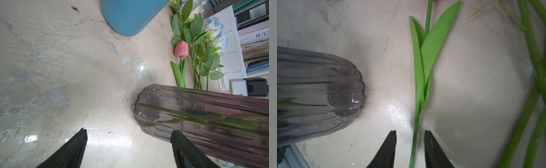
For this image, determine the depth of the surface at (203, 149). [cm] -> about 11.0 centimetres
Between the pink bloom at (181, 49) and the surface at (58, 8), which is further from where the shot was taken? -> the pink bloom at (181, 49)
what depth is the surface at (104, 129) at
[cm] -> about 16.8 centimetres
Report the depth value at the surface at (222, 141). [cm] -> about 9.6 centimetres
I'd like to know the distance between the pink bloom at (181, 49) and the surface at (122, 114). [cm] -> about 23.4 centimetres
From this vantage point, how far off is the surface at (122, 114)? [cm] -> about 18.8 centimetres
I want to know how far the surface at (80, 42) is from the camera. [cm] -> about 15.9 centimetres
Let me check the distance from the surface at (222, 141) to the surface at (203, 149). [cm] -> about 2.4 centimetres
